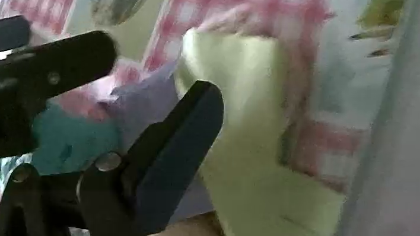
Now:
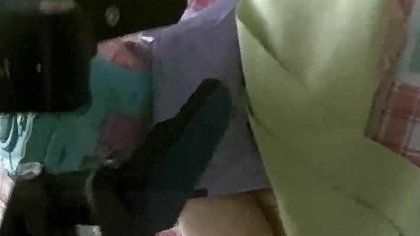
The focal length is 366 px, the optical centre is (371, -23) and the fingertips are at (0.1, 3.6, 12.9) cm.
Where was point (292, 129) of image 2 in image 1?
[225, 163]
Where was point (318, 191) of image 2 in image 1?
[252, 212]
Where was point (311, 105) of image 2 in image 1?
[237, 143]
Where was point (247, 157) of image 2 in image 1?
[196, 188]
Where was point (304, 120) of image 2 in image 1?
[233, 155]
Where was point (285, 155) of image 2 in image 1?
[223, 184]
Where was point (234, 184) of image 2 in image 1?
[189, 210]
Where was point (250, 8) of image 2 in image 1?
[185, 68]
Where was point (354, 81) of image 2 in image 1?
[265, 123]
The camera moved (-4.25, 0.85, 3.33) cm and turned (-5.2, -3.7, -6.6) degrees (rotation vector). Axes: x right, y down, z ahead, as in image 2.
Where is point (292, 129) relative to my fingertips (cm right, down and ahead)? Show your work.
Same point in image 1: (225, 163)
Lens distortion: too large to triangulate
Depth by eye ≈ 14.5 cm
Right of the camera ≈ -3.4 cm
Down from the camera ≈ 6.5 cm
From the fingertips = (right, down, depth) − fingertips = (-3.4, 6.5, 14.5) − (0.1, 3.6, 12.9) = (-3.5, 2.9, 1.6) cm
Between the fingers? no
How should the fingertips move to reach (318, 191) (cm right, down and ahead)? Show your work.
Same point in image 1: (252, 212)
Lens distortion: too large to triangulate
Depth by eye ≈ 14.1 cm
Right of the camera ≈ -2.3 cm
Down from the camera ≈ 9.5 cm
From the fingertips = (right, down, depth) − fingertips = (-2.3, 9.5, 14.1) − (0.1, 3.6, 12.9) = (-2.4, 5.9, 1.2) cm
Between the fingers? no
